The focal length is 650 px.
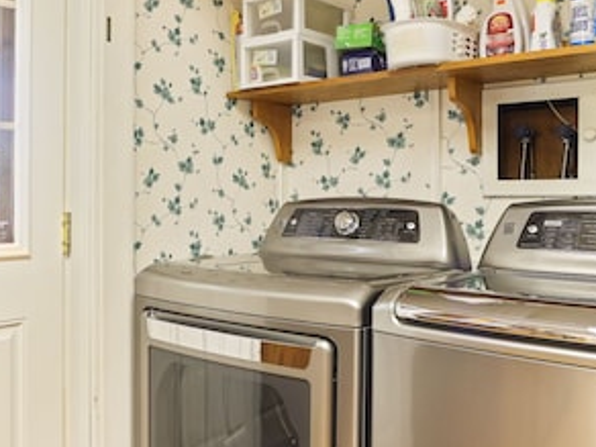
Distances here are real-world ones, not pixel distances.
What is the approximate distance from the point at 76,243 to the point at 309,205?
28.1 inches

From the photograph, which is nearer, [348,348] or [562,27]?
[348,348]

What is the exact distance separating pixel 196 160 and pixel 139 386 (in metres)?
0.68

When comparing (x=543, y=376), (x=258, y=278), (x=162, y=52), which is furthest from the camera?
(x=162, y=52)

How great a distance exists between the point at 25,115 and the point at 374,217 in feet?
3.14

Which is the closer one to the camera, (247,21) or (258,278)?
(258,278)

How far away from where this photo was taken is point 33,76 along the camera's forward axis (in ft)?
5.03

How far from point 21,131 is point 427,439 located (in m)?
1.13

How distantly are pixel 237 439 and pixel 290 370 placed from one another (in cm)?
27

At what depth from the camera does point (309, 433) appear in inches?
53.9

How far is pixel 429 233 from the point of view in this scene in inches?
68.3

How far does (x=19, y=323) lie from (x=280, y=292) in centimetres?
67

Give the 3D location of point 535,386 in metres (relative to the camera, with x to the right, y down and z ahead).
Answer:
(0.38, 0.27, 1.13)

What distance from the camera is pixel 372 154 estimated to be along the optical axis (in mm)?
2127

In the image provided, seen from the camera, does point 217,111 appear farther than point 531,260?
Yes

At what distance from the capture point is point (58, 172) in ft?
5.24

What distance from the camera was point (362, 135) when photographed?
2.14 meters

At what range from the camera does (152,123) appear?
181cm

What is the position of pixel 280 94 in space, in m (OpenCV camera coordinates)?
(-0.06, -0.40, 2.03)

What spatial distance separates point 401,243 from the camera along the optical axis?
5.76 ft

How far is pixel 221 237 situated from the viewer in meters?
2.06

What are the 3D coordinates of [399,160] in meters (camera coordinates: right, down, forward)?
(0.30, -0.20, 2.08)

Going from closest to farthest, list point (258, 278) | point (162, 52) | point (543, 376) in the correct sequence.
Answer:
point (543, 376), point (258, 278), point (162, 52)
